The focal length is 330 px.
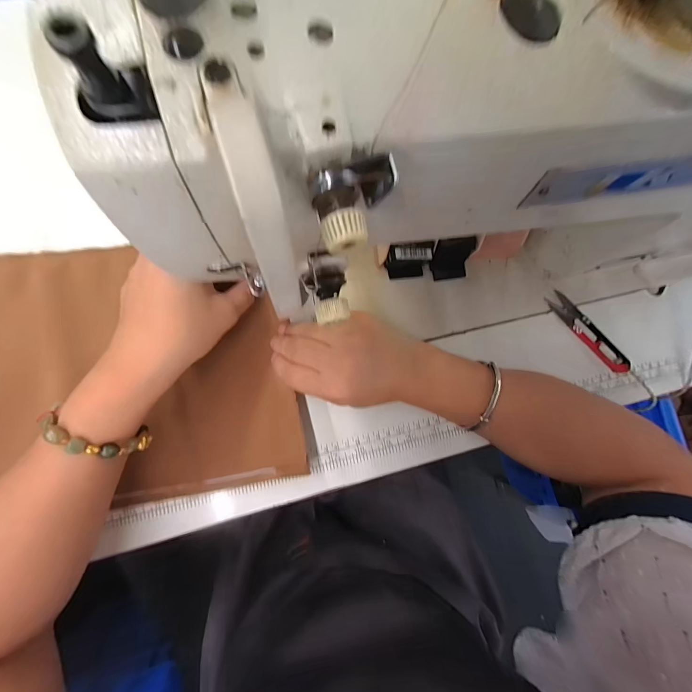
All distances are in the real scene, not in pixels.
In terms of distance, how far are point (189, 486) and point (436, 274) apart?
30.2 centimetres

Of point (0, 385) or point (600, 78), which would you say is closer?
point (600, 78)

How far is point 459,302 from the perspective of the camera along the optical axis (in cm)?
33.6

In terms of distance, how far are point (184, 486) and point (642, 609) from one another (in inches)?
13.40

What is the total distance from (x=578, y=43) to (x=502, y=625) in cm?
58.3

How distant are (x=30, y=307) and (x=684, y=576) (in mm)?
528

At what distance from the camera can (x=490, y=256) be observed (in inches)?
13.39

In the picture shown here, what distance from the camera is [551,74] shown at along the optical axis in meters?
0.109

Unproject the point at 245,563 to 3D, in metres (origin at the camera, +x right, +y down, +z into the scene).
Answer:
(-0.121, 0.263, 0.393)

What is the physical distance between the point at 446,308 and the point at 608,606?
25.6 centimetres

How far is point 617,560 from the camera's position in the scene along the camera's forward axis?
0.233 m

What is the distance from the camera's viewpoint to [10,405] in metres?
0.274

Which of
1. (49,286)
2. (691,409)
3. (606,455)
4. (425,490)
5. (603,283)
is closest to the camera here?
(606,455)

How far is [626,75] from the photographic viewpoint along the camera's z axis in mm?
111

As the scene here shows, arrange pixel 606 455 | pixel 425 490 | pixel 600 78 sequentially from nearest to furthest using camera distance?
pixel 600 78 < pixel 606 455 < pixel 425 490

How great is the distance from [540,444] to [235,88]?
316 mm

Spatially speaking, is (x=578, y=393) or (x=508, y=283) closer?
(x=578, y=393)

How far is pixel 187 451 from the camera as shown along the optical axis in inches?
11.34

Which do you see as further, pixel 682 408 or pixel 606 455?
pixel 682 408

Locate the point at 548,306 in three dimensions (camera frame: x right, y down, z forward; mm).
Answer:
(212, -41, 339)

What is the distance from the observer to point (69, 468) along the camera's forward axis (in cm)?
20.7

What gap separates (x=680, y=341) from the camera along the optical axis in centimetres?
34.3

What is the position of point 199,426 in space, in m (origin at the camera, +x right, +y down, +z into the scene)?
(-0.131, 0.072, 0.292)
